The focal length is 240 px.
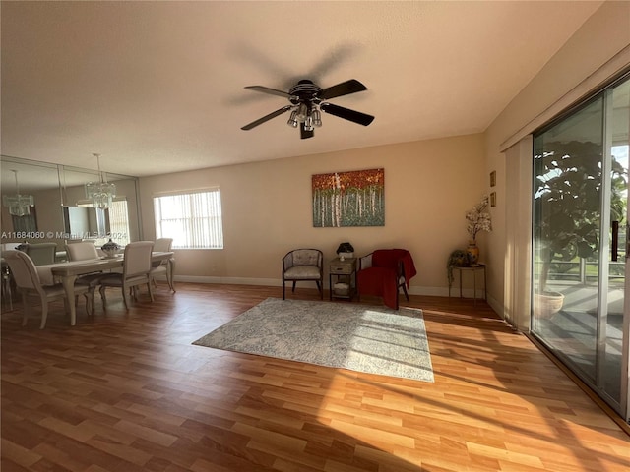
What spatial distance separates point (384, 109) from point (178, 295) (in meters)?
4.49

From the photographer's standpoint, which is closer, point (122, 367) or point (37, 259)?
point (122, 367)

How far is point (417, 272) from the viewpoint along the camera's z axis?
3979mm

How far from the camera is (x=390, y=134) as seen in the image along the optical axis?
3.54m

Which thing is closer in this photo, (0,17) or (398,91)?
(0,17)

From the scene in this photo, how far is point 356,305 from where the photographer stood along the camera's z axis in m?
3.53

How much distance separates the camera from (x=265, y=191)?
480cm

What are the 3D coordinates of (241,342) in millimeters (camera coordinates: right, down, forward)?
(-763, 1111, 2525)

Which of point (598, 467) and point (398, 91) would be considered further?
point (398, 91)

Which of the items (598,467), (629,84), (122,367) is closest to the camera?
(598,467)

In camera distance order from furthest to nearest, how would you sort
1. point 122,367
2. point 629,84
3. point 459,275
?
point 459,275 → point 122,367 → point 629,84

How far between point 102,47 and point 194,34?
67cm

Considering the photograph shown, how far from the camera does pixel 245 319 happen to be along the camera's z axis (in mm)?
3164

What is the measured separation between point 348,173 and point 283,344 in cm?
292

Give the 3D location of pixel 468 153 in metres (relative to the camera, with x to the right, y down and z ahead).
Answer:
(2.29, -1.23, 3.64)

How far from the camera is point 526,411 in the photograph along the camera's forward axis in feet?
4.99

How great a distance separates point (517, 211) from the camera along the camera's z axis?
2.54 m

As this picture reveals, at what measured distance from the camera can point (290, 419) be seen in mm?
1514

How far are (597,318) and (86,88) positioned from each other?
441 centimetres

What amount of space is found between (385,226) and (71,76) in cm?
395

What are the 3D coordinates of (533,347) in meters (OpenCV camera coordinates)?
(2.03, 1.04, 2.26)

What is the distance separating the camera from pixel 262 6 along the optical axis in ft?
4.48

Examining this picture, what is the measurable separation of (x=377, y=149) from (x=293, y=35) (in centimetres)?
272
